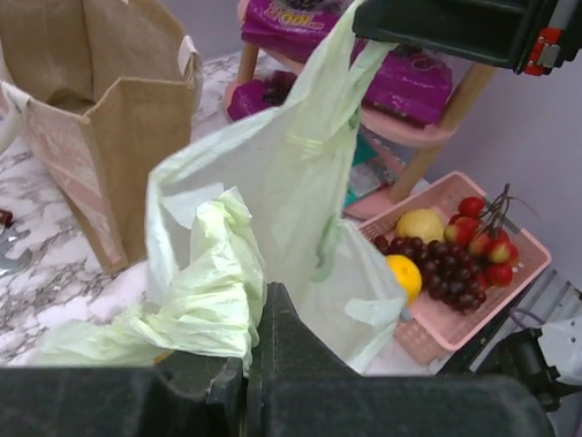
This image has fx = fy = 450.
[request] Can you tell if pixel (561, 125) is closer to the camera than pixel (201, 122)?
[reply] yes
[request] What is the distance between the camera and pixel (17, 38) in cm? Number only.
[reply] 61.0
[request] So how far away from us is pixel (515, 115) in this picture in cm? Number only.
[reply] 73.4
